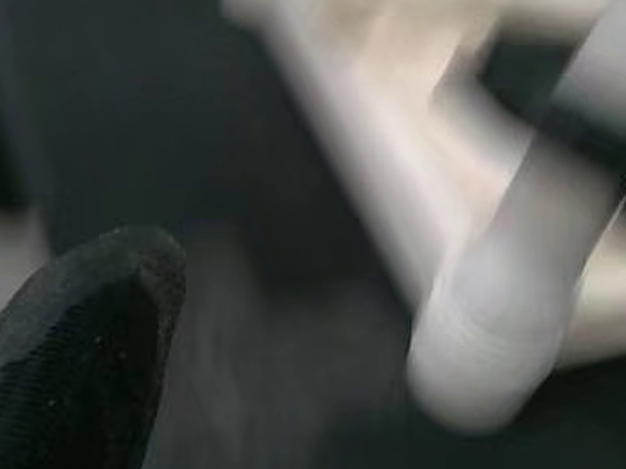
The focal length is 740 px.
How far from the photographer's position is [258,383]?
27.1 centimetres

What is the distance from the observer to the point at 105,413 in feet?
0.258

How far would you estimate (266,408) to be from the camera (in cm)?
26.4

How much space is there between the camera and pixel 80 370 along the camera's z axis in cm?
7.4

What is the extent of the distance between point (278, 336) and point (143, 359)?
19.9 cm

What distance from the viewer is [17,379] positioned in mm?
68

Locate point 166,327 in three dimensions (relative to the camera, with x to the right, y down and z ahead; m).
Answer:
(-0.019, 0.012, 0.097)

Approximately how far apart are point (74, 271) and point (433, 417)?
216mm

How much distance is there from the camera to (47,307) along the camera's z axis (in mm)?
75

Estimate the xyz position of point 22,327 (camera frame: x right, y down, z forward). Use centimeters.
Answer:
(-2.8, 0.9, 7.3)

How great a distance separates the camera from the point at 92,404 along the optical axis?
0.076 metres

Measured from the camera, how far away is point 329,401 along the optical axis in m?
0.271

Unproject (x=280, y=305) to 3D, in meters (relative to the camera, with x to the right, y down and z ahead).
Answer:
(-0.013, 0.029, 0.296)

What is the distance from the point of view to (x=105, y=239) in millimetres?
92
